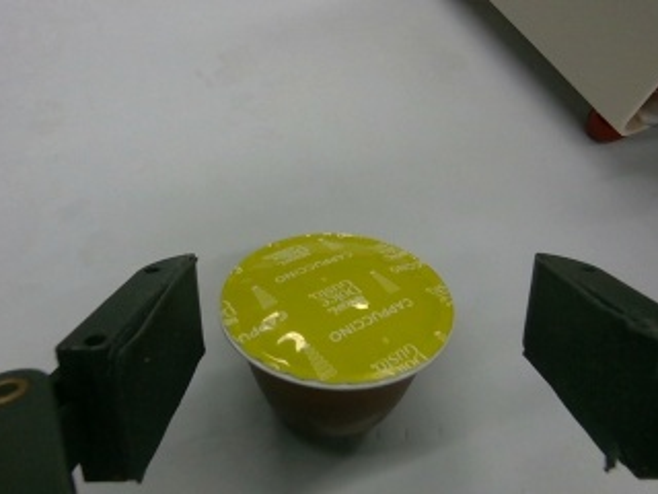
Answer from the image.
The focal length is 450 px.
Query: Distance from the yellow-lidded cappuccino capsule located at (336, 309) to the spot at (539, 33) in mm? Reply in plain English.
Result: Straight-line distance, the spot at (539, 33) to the yellow-lidded cappuccino capsule located at (336, 309): 161 mm.
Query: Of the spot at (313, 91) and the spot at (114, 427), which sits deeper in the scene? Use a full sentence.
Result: Of the spot at (313, 91) and the spot at (114, 427), the camera is farther from the spot at (313, 91).
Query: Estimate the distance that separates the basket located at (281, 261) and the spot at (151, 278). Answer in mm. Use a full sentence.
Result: I don't see any basket in this image.
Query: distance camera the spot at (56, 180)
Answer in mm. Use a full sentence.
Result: Judging by eye, the spot at (56, 180) is 154 mm from the camera.
